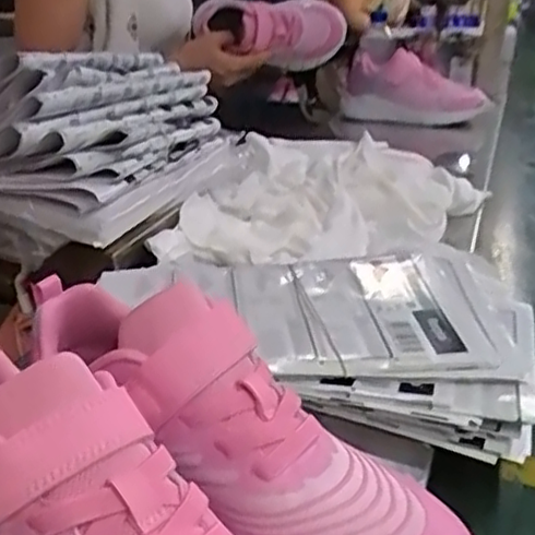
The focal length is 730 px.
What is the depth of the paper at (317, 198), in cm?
73.0
